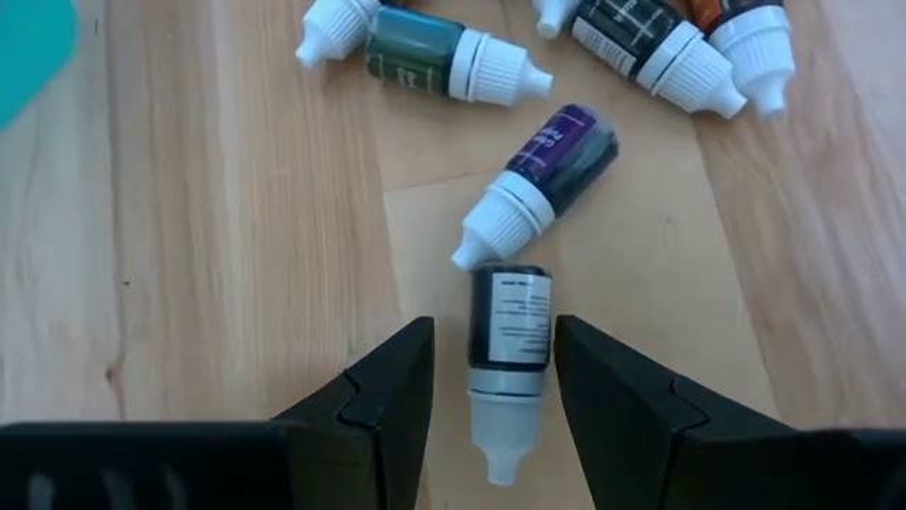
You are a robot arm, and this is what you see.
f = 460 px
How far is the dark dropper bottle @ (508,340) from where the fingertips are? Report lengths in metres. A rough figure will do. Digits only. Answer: 0.01
